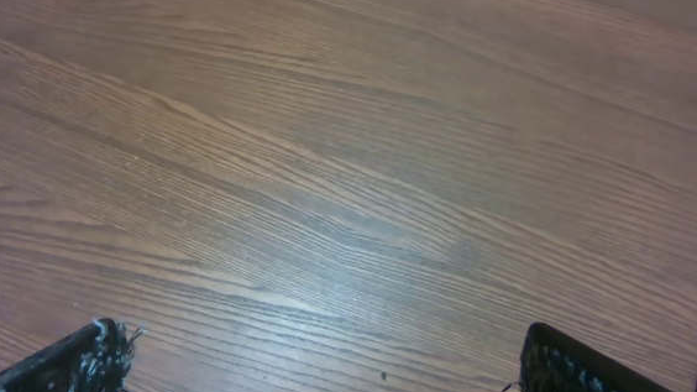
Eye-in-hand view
<question>Can you tell me which is farther away, the spot at x=529, y=387 or the spot at x=454, y=369? Tell me briefly.</question>
<answer>the spot at x=454, y=369</answer>
<question>Which is at less depth: the spot at x=388, y=365 or the spot at x=417, y=57? Answer in a sentence.</question>
<answer>That's the spot at x=388, y=365.</answer>
<question>Between the spot at x=388, y=365 and the spot at x=529, y=387, how far is it? Answer in a sentence.</question>
<answer>That's roughly 12.5 inches.</answer>
<question>dist the spot at x=99, y=43 to the spot at x=454, y=369? Answer in a sentence.</question>
<answer>That's roughly 22.0 inches.</answer>
<question>Depth estimate for the spot at x=177, y=61, please. Tell me briefly.</question>
<answer>19.3 inches, roughly.</answer>
<question>Please estimate how far the spot at x=417, y=57 lies from the spot at x=188, y=197. Tell me briefly.</question>
<answer>Roughly 13.1 inches in a straight line.</answer>
